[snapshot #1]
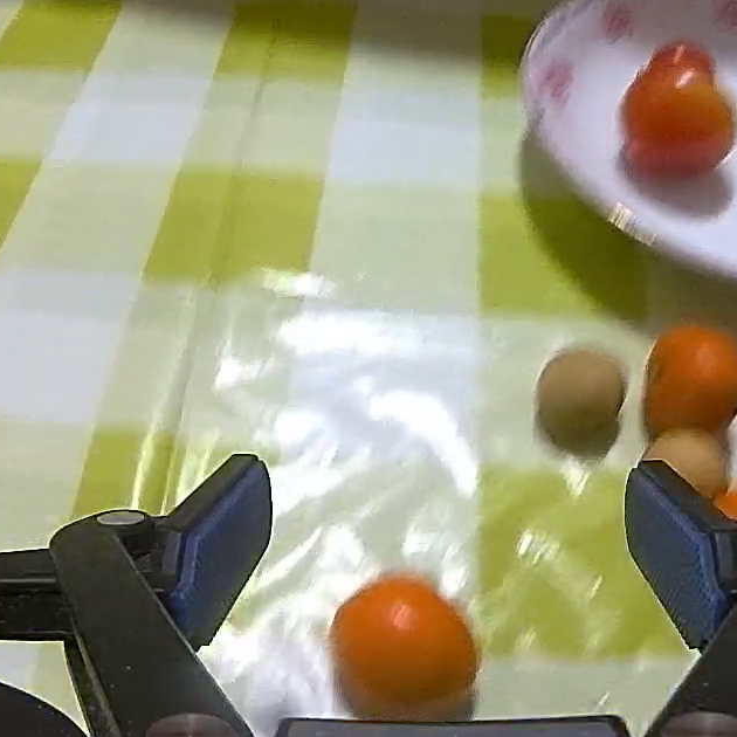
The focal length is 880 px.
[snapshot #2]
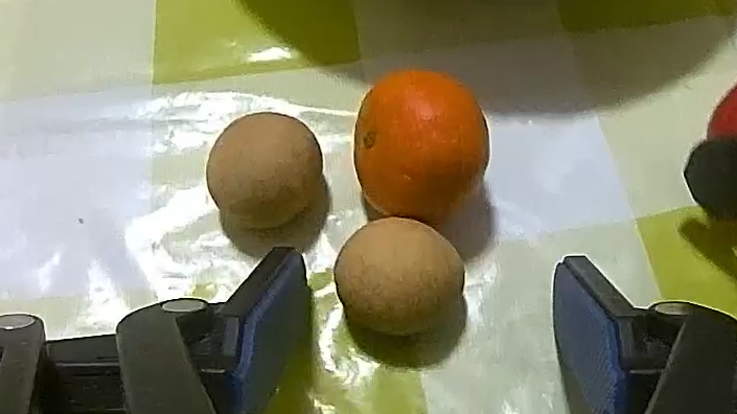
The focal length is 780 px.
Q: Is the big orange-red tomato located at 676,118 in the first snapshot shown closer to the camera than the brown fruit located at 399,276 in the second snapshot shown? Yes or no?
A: no
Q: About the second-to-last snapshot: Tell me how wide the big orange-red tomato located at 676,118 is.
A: 0.042 m
